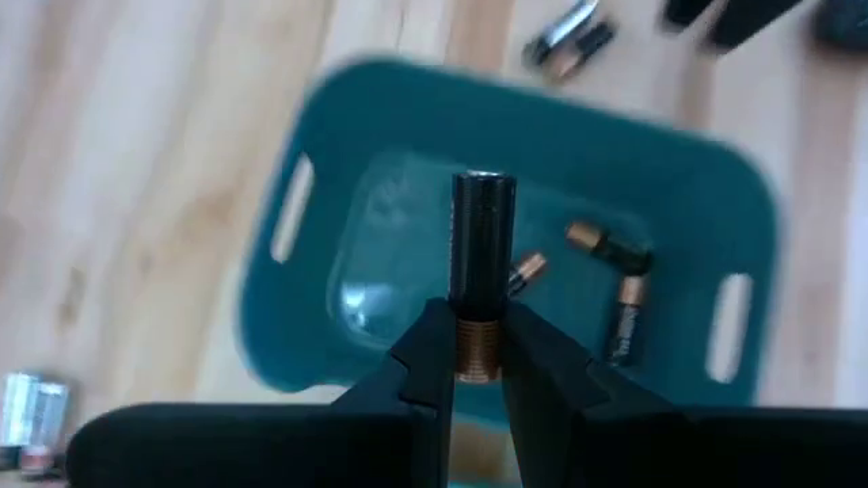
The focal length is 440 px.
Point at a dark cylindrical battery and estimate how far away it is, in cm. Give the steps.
Pixel: (483, 190)
Endpoints: (476, 322), (485, 174)
Size in the image = sqrt((485 - 476)^2 + (322 - 174)^2) = 148 px
Real size: about 3.2 cm
Depth = focal length * real size / size in the image = 440 * 3.2 / 148 = 9.5 cm
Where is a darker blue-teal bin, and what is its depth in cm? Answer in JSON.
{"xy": [404, 124], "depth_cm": 23.5}
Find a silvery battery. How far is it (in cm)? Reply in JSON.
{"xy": [22, 381], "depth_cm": 23.5}
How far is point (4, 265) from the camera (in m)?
0.255
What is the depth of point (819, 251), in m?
0.263
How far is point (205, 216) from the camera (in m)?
0.261
